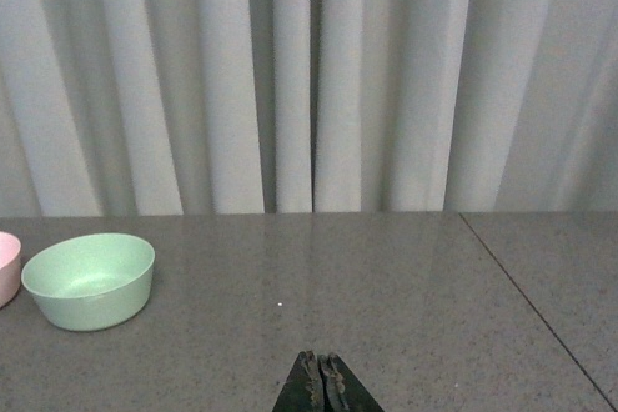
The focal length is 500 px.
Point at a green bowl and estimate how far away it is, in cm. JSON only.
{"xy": [88, 282], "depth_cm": 50.3}
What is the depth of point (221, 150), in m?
0.618
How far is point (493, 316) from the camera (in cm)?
44.9
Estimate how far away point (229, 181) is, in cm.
63.9
